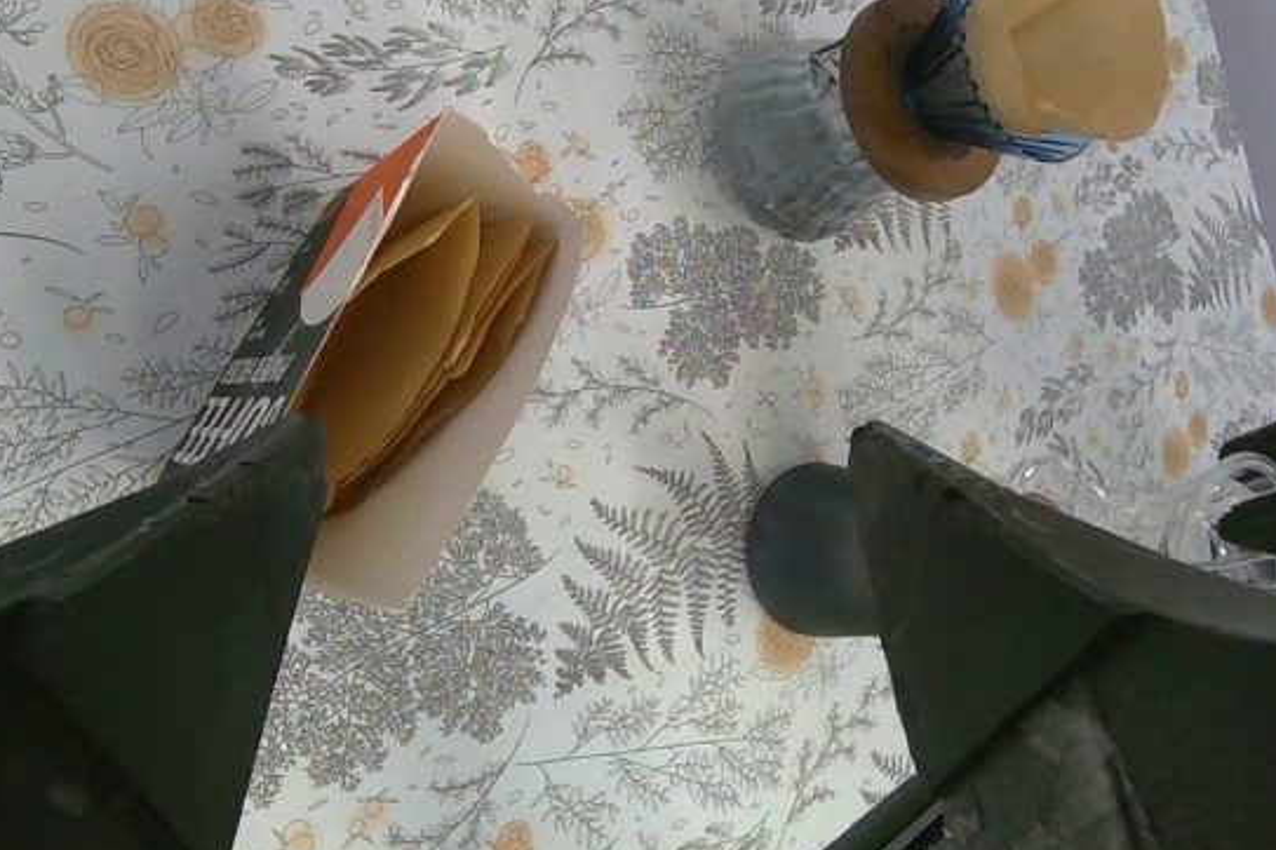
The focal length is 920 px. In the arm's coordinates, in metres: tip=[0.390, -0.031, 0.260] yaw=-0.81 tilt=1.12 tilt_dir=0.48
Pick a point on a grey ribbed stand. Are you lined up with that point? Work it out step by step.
Grey ribbed stand: pixel (790, 142)
Spot straight below the gripper: (339, 458)
Error right in the image ≈ 0.217 m
Error up in the image ≈ 0.159 m
Image right, in the arm's axes = (cos(yaw), sin(yaw)) = (cos(-0.81), sin(-0.81)) = (0.689, -0.724)
Image up, in the arm's axes = (-sin(yaw), cos(yaw)) = (0.724, 0.689)
Move = error right × image right + error up × image up = 0.217 × (0.689, -0.724) + 0.159 × (0.724, 0.689) = (0.265, -0.048) m
Goal = tip + move = (0.390, -0.031) + (0.265, -0.048) = (0.655, -0.079) m
Length of the move = √(0.265² + (-0.048)²) = 0.269 m
Lined up (within 0.02 m)? 0.269 ≥ 0.02, so no
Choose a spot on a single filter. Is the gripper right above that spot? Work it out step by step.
Single filter: pixel (1072, 22)
Spot straight below the gripper: (339, 458)
Error right in the image ≈ 0.290 m
Error up in the image ≈ 0.196 m
Image right, in the arm's axes = (cos(yaw), sin(yaw)) = (cos(-0.81), sin(-0.81)) = (0.689, -0.724)
Image up, in the arm's axes = (-sin(yaw), cos(yaw)) = (0.724, 0.689)
Move = error right × image right + error up × image up = 0.290 × (0.689, -0.724) + 0.196 × (0.724, 0.689) = (0.342, -0.075) m
Goal = tip + move = (0.390, -0.031) + (0.342, -0.075) = (0.732, -0.106) m
Length of the move = √(0.342² + (-0.075)²) = 0.350 m
Lined up (within 0.02 m)? 0.350 ≥ 0.02, so no
